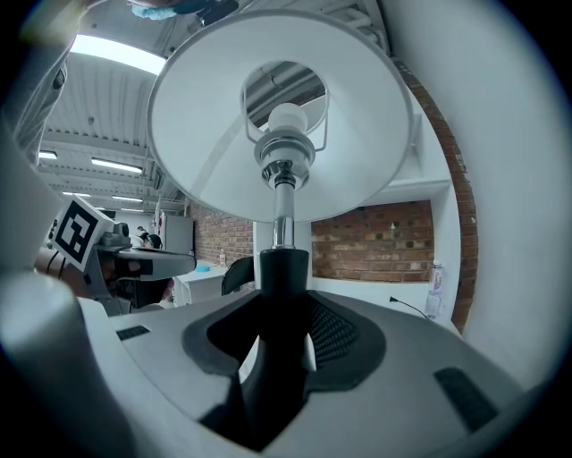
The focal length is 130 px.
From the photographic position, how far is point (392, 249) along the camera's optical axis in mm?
633

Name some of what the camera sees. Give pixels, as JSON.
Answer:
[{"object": "shade", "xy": [206, 116]}]

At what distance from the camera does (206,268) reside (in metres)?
1.32

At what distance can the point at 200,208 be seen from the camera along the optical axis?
85.15 inches

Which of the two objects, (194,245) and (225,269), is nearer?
(225,269)

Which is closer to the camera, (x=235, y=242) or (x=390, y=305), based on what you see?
(x=390, y=305)

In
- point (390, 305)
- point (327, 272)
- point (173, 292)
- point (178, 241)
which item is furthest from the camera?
point (178, 241)

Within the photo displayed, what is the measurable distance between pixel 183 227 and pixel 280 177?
8.860 ft

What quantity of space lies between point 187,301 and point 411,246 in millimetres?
1789

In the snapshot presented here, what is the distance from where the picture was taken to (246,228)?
4.438 feet

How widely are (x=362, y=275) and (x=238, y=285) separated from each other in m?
0.75

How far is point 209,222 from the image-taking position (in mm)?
1894

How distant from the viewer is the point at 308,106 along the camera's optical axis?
665 millimetres

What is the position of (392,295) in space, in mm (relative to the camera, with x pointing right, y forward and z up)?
(537, 538, -349)

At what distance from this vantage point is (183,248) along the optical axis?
2034 mm

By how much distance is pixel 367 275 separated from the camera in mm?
701

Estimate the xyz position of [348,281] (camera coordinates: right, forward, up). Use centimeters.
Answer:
(35.0, 70.4, -31.2)

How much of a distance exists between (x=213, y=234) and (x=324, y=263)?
1.61 m
